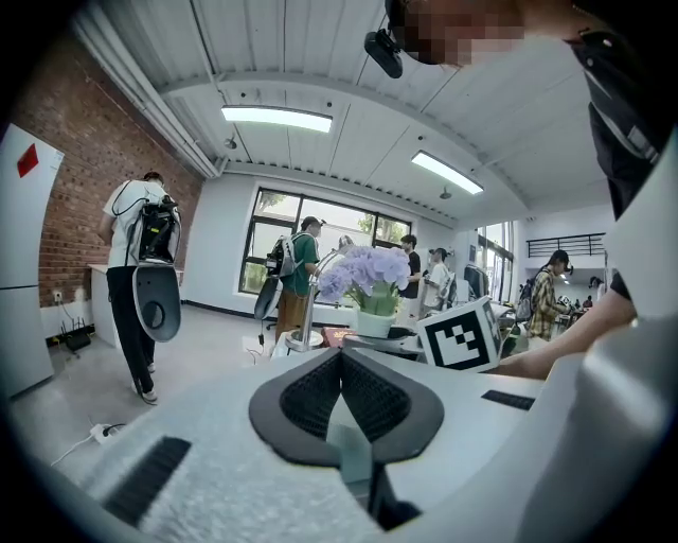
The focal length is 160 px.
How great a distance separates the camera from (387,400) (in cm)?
6.5

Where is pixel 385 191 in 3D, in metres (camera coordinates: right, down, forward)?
(0.913, -1.582, 2.975)

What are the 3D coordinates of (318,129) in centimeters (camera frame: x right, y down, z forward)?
(-22.4, -145.7, 134.3)

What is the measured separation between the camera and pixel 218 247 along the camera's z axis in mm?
2506

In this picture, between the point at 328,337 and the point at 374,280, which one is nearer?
the point at 374,280

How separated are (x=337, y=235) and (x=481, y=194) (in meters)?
2.866

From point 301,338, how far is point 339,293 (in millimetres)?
460

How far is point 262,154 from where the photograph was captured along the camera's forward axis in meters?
2.218

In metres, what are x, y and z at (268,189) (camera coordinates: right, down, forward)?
(-1.443, -1.630, 2.882)

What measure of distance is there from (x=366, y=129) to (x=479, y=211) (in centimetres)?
291.6

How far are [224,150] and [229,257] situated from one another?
6.332 ft

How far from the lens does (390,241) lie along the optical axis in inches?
136.92

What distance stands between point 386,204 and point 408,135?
1687 millimetres

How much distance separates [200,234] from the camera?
2386 millimetres

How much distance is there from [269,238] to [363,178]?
210.4 centimetres

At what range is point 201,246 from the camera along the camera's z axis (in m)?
2.405

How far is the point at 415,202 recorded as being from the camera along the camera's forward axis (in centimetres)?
309.7

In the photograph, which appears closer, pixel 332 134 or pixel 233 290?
pixel 332 134

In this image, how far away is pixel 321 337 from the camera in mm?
613

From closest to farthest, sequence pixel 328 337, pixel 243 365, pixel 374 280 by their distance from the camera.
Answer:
pixel 374 280 → pixel 328 337 → pixel 243 365

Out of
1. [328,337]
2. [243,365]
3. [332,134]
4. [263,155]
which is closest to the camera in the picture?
[328,337]

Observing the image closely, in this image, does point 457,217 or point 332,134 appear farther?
point 457,217

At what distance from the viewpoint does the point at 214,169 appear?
6.635 ft
